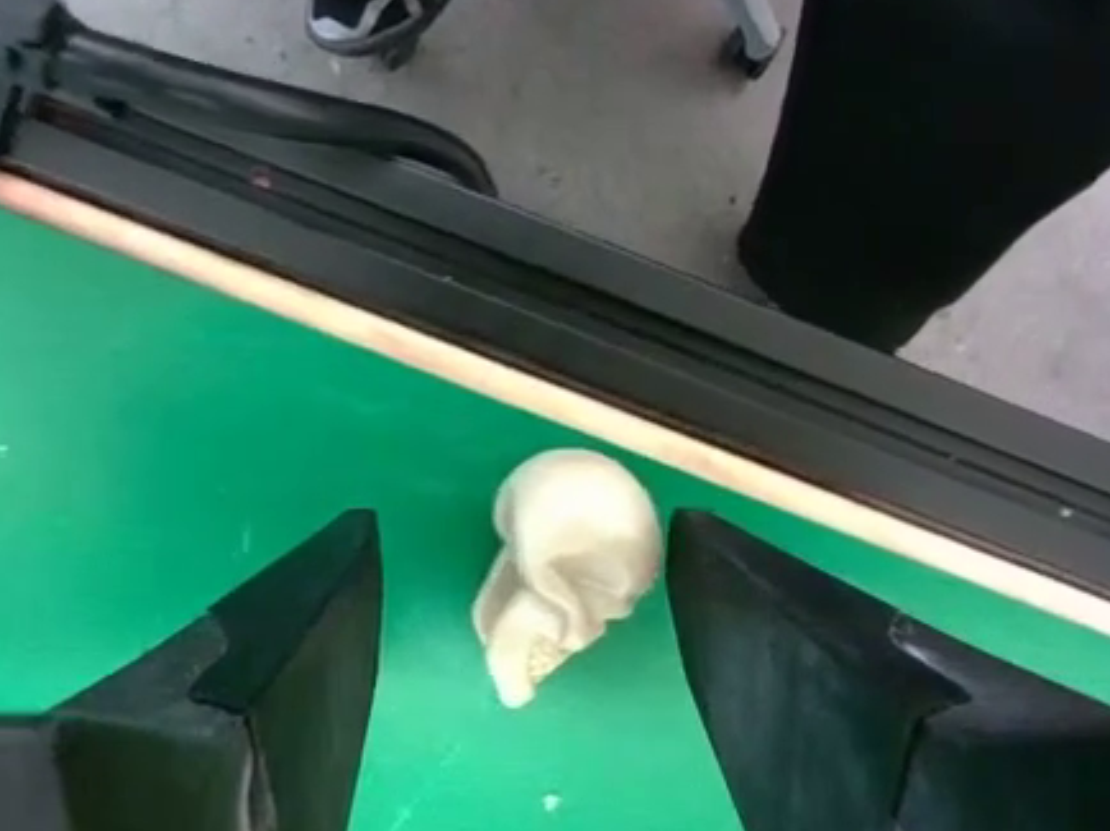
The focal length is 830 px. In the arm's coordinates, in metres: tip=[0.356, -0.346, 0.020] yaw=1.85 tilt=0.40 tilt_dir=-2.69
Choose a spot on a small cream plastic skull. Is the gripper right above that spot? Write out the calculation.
Small cream plastic skull: pixel (574, 556)
Spot straight below the gripper: (524, 551)
Gap right in the image: about 0.005 m
Gap up in the image: about 0.001 m
Image right, in the arm's axes = (cos(yaw), sin(yaw)) = (cos(1.85), sin(1.85)) = (-0.276, 0.961)
Image up, in the arm's axes = (-sin(yaw), cos(yaw)) = (-0.961, -0.276)
Move = gap right * image right + gap up * image up = 0.005 * (-0.276, 0.961) + 0.001 * (-0.961, -0.276) = (-0.002, 0.005) m
Target = tip + move = (0.356, -0.346) + (-0.002, 0.005) = (0.354, -0.341) m
Distance to move = sqrt((-0.002)^2 + 0.005^2) = 0.005 m
Lined up (within 0.02 m)? 0.005 < 0.02, so yes
